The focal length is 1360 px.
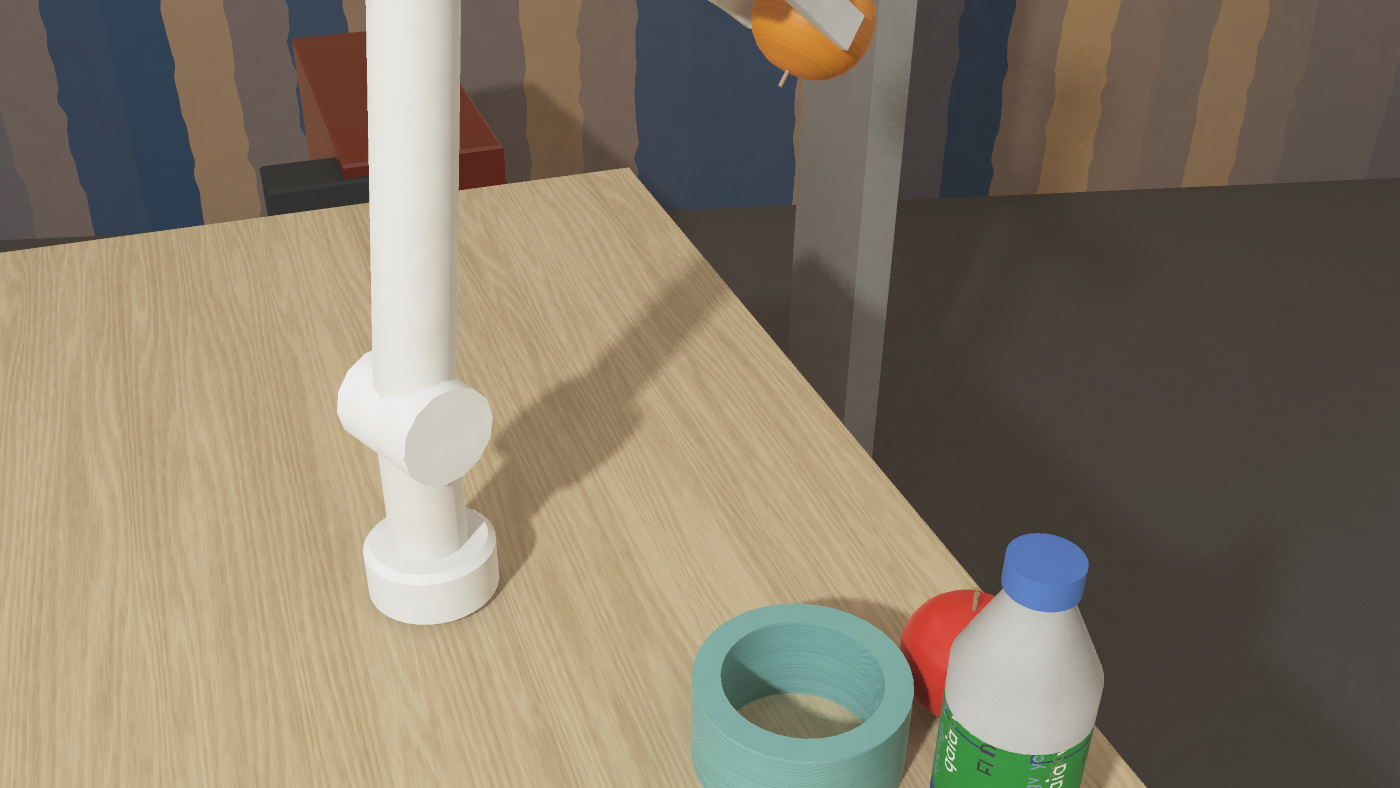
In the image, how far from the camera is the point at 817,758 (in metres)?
0.589

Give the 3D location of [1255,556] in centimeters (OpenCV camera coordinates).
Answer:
(84.7, 24.8, 207.9)

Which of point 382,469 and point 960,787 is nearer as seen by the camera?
point 960,787

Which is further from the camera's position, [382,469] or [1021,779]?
[382,469]

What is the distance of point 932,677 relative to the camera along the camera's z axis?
644 mm

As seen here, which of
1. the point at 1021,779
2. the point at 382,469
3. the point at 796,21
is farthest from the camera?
the point at 796,21

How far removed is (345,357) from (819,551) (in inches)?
14.99

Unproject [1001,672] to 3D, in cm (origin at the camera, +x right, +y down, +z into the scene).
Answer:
(11.3, 10.4, 50.9)

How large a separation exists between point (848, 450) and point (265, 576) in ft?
1.183

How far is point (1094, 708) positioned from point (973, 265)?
2441mm

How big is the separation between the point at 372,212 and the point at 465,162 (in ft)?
3.739

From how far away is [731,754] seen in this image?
603mm

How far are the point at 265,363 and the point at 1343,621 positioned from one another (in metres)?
1.625

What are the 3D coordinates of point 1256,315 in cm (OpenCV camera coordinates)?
(111.0, -15.7, 272.1)

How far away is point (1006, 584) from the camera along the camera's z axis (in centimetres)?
50.5

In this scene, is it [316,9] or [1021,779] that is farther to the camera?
[316,9]

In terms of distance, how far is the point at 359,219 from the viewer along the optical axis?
1148mm

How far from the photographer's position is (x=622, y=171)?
124.0cm

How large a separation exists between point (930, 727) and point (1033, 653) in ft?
0.589

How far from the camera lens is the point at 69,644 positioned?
71.1cm

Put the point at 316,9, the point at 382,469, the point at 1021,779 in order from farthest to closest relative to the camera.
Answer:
the point at 316,9, the point at 382,469, the point at 1021,779

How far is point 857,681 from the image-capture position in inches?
26.16

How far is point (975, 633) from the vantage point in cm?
52.3
